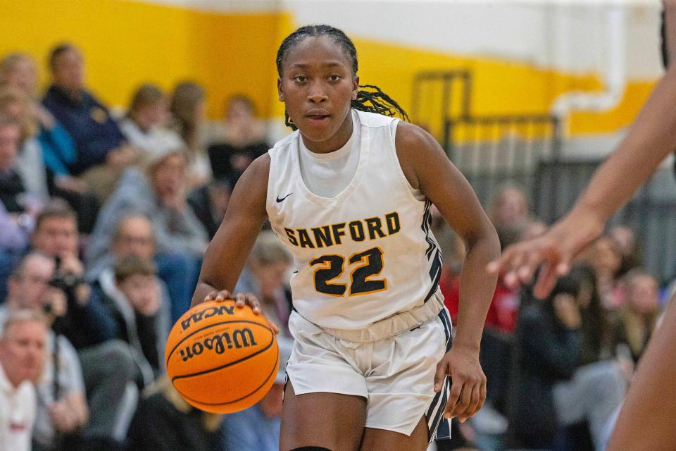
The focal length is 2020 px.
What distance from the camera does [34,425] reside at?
1227 centimetres

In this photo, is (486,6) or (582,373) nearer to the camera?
(582,373)

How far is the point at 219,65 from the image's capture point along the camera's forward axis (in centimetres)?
2167

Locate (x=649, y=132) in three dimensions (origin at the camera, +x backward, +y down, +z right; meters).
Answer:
(-4.80, -0.22, 0.74)

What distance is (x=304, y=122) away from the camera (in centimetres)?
746

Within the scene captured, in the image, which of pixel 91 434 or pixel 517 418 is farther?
pixel 517 418

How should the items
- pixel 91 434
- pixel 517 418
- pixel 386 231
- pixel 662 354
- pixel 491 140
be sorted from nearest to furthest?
pixel 662 354, pixel 386 231, pixel 91 434, pixel 517 418, pixel 491 140

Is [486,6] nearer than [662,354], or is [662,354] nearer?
[662,354]

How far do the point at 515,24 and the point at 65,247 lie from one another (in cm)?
1554

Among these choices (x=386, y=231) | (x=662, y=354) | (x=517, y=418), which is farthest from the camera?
(x=517, y=418)

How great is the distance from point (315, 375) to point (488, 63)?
66.6 feet

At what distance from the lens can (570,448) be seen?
1659 cm

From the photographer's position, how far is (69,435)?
12.3m

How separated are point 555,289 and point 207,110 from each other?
560cm

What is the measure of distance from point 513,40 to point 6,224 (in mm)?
15734

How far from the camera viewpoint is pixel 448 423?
8062 millimetres

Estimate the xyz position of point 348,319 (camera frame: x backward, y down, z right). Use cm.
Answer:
(-761, 35, 4)

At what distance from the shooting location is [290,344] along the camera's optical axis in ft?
42.3

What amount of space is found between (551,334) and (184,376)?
9.54 metres

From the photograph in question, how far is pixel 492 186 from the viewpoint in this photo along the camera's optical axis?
83.7 feet

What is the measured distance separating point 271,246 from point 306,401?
25.0 ft

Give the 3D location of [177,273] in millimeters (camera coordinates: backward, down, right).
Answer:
(-14828, 349, -1183)

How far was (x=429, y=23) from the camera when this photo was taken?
2481 centimetres
